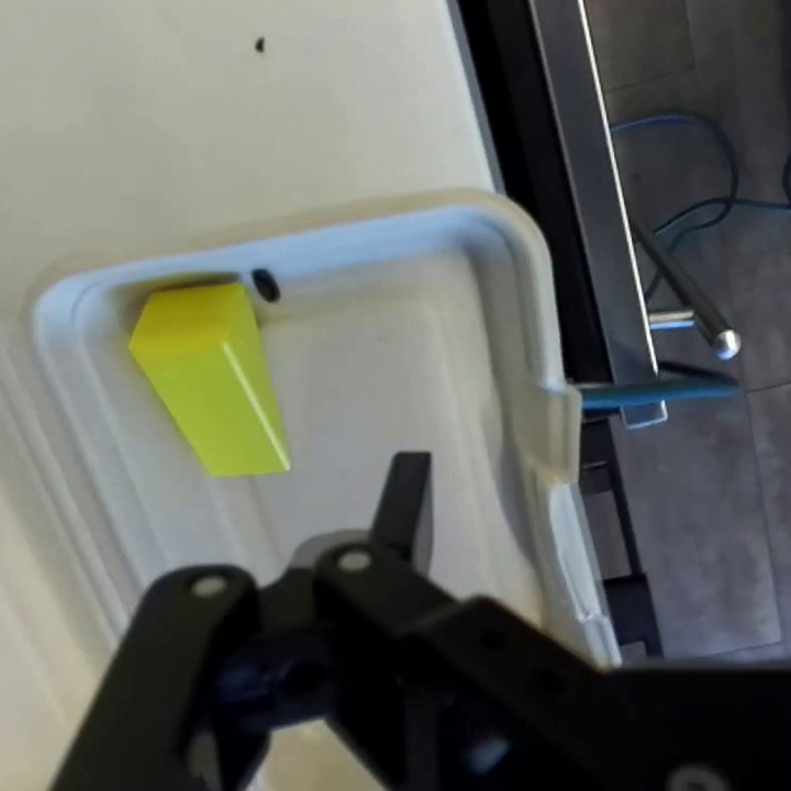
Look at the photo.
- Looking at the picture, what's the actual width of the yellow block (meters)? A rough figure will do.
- 0.03 m
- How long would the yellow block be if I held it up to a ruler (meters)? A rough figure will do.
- 0.06 m
